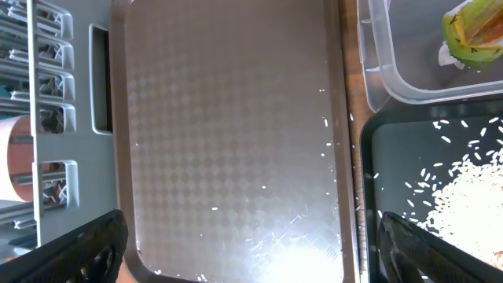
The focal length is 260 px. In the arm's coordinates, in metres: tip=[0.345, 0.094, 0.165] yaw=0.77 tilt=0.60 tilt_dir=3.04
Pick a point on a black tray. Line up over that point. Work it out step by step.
Black tray: at (393, 166)
Where the gripper would land: (319, 179)
Error right in the image ≈ 0.065 m
Error up in the image ≈ 0.015 m
Image right, in the arm's axes = (cos(yaw), sin(yaw)) = (cos(0.77), sin(0.77)) = (0.718, 0.696)
Image up, in the arm's axes = (-sin(yaw), cos(yaw)) = (-0.696, 0.718)
Move = error right × image right + error up × image up = 0.065 × (0.718, 0.696) + 0.015 × (-0.696, 0.718) = (0.036, 0.056) m
New position = tip + move = (0.345, 0.094) + (0.036, 0.056) = (0.381, 0.150) m
Length of the move = √(0.036² + 0.056²) = 0.067 m
Already lined up (within 0.02 m)? 0.067 ≥ 0.02, so no
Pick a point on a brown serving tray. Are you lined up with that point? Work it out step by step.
Brown serving tray: at (229, 118)
Where the gripper would land: (319, 179)
Error right in the image ≈ -0.101 m
Error up in the image ≈ 0.063 m
Image right, in the arm's axes = (cos(yaw), sin(yaw)) = (cos(0.77), sin(0.77)) = (0.718, 0.696)
Image up, in the arm's axes = (-sin(yaw), cos(yaw)) = (-0.696, 0.718)
Move = error right × image right + error up × image up = -0.101 × (0.718, 0.696) + 0.063 × (-0.696, 0.718) = (-0.116, -0.025) m
New position = tip + move = (0.345, 0.094) + (-0.116, -0.025) = (0.229, 0.069) m
Length of the move = √((-0.116)² + (-0.025)²) = 0.119 m
Lined up (within 0.02 m)? 0.119 ≥ 0.02, so no
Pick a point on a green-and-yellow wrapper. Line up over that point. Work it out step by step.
Green-and-yellow wrapper: at (471, 32)
Where the gripper would land: (319, 179)
Error right in the image ≈ 0.109 m
Error up in the image ≈ 0.113 m
Image right, in the arm's axes = (cos(yaw), sin(yaw)) = (cos(0.77), sin(0.77)) = (0.718, 0.696)
Image up, in the arm's axes = (-sin(yaw), cos(yaw)) = (-0.696, 0.718)
Move = error right × image right + error up × image up = 0.109 × (0.718, 0.696) + 0.113 × (-0.696, 0.718) = (0.000, 0.157) m
New position = tip + move = (0.345, 0.094) + (0.000, 0.157) = (0.345, 0.251) m
Length of the move = √(0.000² + 0.157²) = 0.157 m
Already lined up (within 0.02 m)? 0.157 ≥ 0.02, so no
